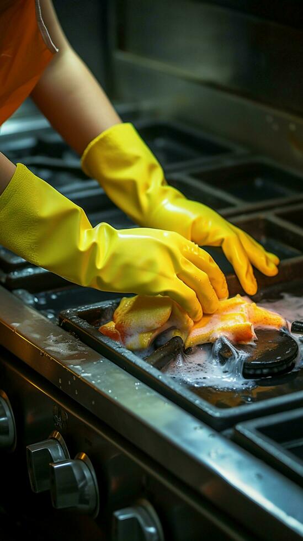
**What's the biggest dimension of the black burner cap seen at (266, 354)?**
~0.3 feet

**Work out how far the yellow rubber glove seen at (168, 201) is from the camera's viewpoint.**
~5.4 feet

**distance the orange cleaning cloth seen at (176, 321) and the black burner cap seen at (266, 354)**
~0.4 feet

